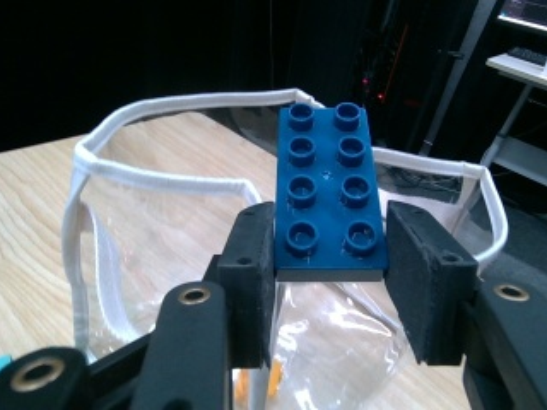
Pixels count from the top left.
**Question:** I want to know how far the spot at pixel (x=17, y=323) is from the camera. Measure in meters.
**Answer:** 0.344 m.

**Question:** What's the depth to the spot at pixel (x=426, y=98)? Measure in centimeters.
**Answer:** 151.5 cm.

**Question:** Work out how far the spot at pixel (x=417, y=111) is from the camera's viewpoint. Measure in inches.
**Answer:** 62.0 in.

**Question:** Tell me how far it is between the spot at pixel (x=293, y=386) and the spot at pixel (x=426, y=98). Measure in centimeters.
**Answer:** 147.5 cm.

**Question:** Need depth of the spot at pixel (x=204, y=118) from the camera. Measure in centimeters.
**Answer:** 73.2 cm.

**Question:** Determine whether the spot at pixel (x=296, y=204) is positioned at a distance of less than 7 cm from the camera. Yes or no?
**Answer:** No.

